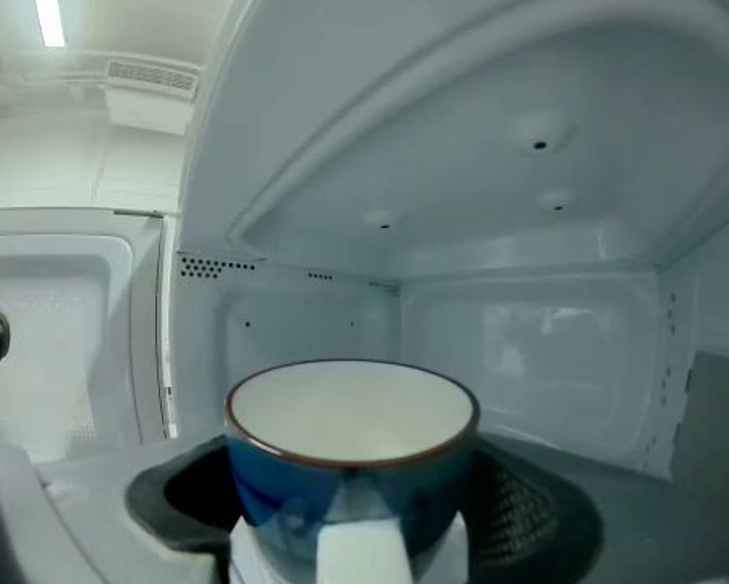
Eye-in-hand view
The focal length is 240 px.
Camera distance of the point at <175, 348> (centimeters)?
about 14.7 cm
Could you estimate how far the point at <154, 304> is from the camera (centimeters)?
about 14.3 cm
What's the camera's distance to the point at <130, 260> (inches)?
about 5.1 in
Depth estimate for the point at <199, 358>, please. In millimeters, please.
about 161 mm
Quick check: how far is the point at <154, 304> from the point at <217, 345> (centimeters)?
about 5.9 cm
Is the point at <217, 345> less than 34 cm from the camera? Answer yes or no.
yes
